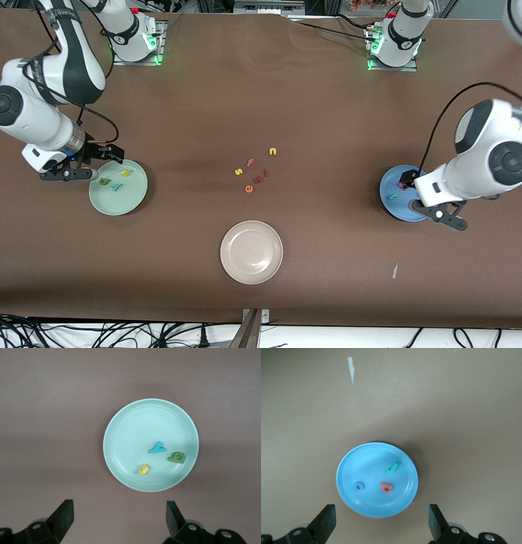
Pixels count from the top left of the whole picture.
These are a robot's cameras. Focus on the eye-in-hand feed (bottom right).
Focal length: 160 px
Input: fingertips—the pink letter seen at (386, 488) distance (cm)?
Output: 24.1 centimeters
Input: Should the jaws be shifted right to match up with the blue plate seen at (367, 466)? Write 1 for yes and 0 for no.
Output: 0
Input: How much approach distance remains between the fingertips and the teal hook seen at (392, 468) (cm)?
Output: 21.8 centimeters
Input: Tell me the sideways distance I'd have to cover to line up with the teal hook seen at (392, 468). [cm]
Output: 0.9 centimeters right
